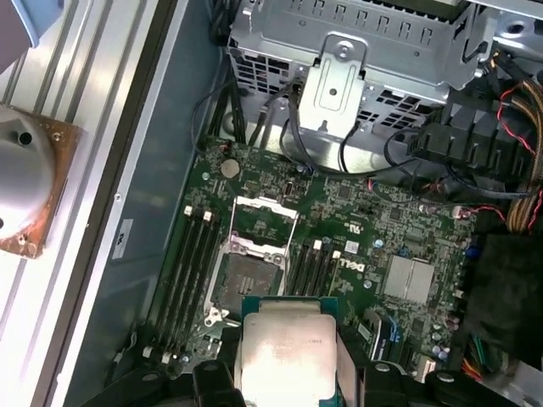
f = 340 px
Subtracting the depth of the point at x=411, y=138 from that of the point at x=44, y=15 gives -12.7 centimetres.
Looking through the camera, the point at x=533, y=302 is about 25.6 centimetres away.
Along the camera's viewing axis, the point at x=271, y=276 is 34.8 centimetres out.
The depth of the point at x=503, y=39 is 25.7 centimetres.
